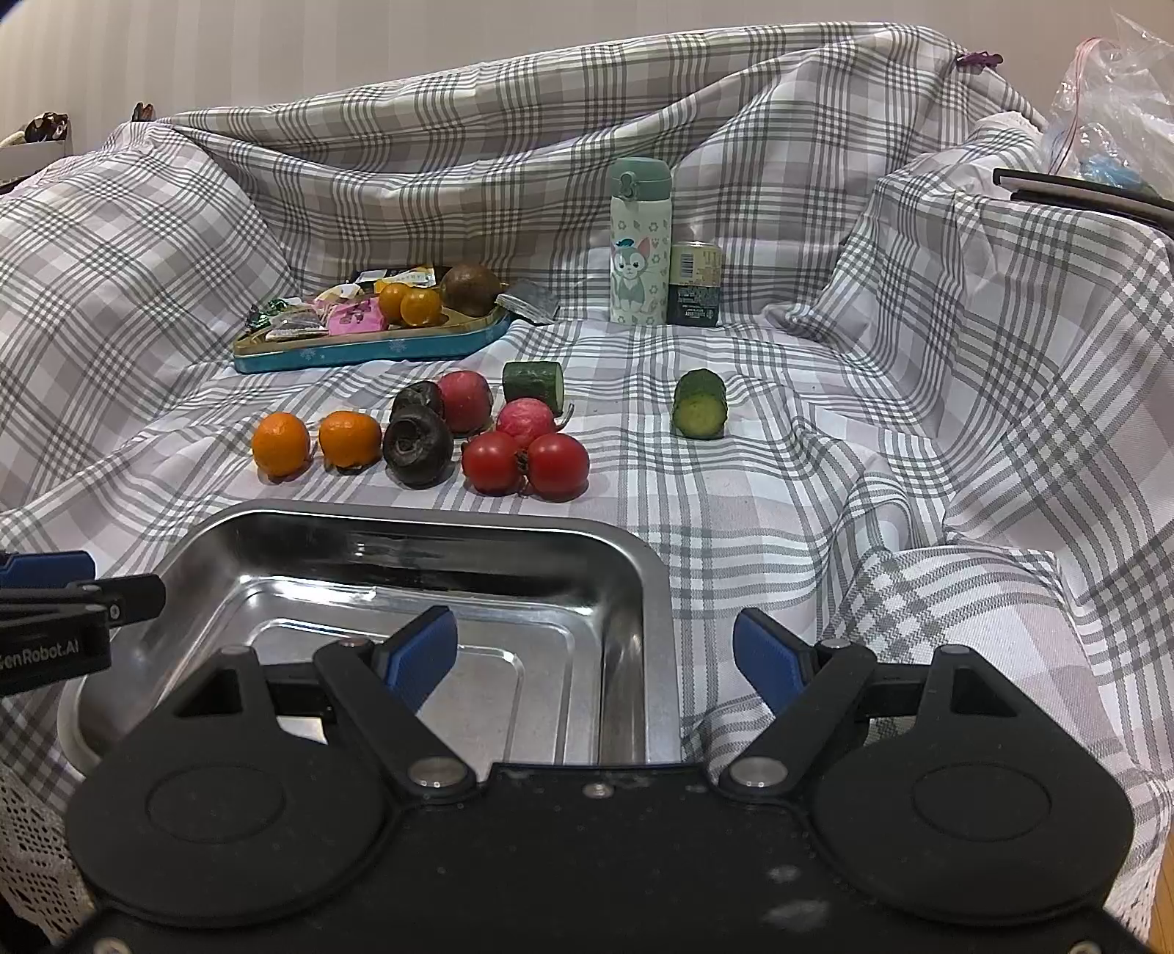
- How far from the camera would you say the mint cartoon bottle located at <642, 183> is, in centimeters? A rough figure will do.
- about 47 cm
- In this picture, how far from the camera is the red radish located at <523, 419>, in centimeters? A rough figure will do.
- about 31 cm
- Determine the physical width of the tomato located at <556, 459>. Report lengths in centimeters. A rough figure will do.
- about 3 cm
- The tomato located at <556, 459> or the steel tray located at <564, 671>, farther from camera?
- the tomato
